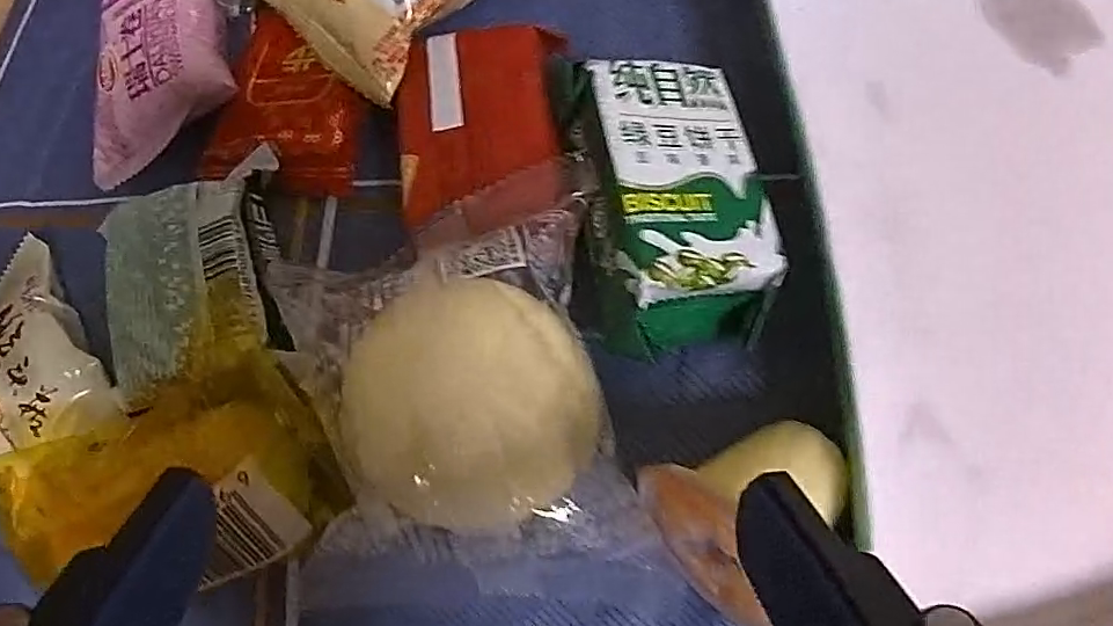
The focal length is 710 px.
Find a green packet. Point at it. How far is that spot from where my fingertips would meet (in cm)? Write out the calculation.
Where the fingertips would meet: pixel (475, 468), depth ≈ 12.9 cm
Green packet: pixel (686, 249), depth ≈ 15.0 cm
Forward = object depth − fingertip depth = 15.0 − 12.9 = 2.1 cm
Right of the fingertips ≈ 4.6 cm
Down from the fingertips ≈ -4.1 cm
Distance = √(forward² + right² + down²) = √(2.1² + 4.6² + (-4.1)²) = 6.5 cm
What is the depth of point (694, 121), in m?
0.167
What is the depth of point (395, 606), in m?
0.171
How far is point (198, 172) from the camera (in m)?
0.225
